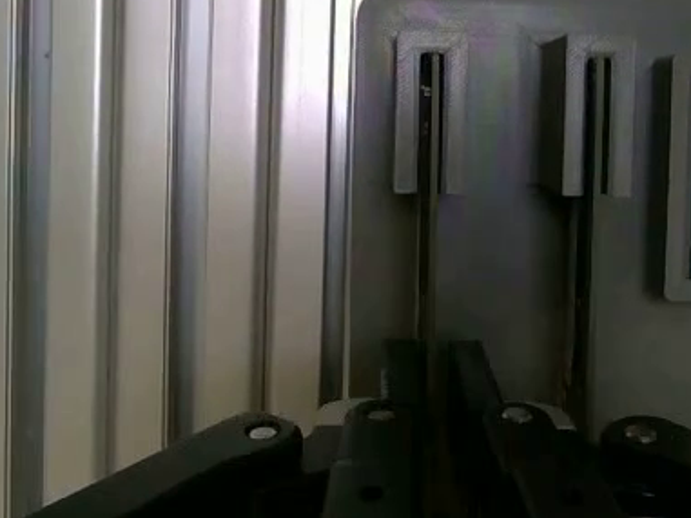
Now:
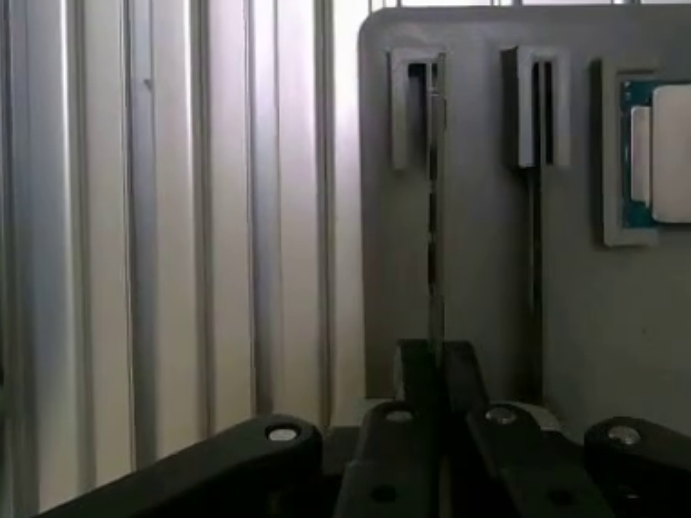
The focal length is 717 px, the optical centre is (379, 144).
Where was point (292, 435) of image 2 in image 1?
on the gripper
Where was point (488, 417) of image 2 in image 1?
on the gripper
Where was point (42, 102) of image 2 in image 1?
out of view
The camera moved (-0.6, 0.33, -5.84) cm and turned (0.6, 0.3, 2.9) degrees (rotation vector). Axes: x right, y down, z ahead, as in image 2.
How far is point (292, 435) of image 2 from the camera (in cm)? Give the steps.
Same point in image 1: it moves with the camera, so can't triangulate
Estimated depth ~ 10.1 cm
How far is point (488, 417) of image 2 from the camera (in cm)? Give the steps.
Same point in image 1: it moves with the camera, so can't triangulate
Estimated depth ~ 11.1 cm
